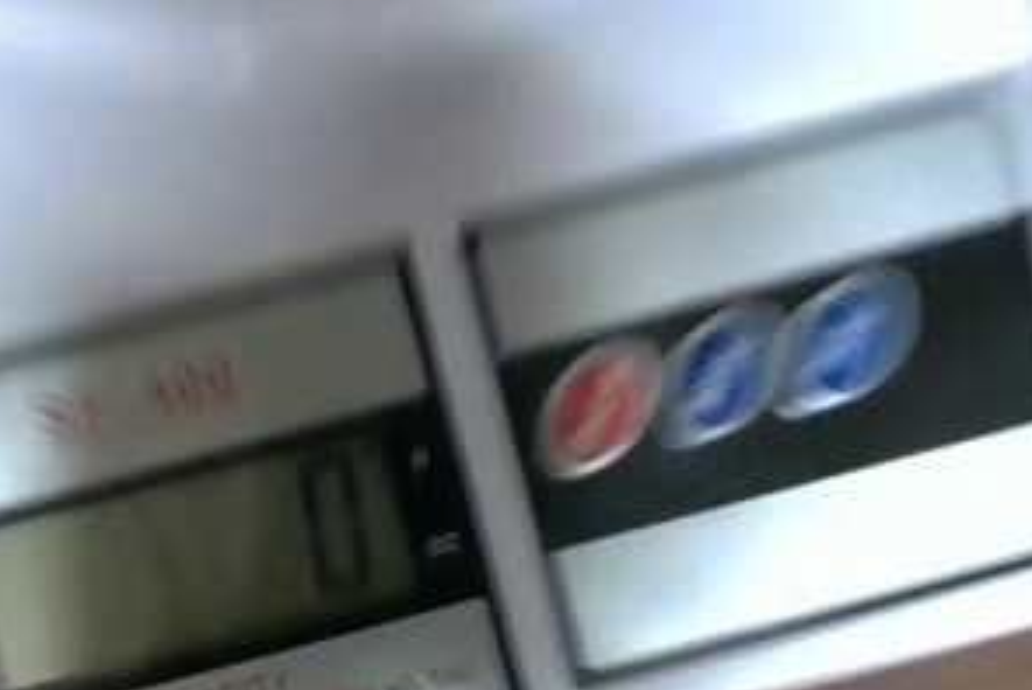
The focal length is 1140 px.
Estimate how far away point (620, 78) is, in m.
0.131
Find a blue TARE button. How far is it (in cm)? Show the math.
Pixel: (851, 330)
Opposite edges: (784, 380), (919, 299)
Size in the image = √((919 - 784)² + (380 - 299)²) = 157 px
Real size ≈ 1.9 cm
Depth = focal length · real size / size in the image = 1140 · 1.9 / 157 = 13.8 cm
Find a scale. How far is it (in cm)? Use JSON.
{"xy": [439, 229], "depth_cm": 13.1}
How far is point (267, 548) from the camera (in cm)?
13.2
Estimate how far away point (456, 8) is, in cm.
13.2
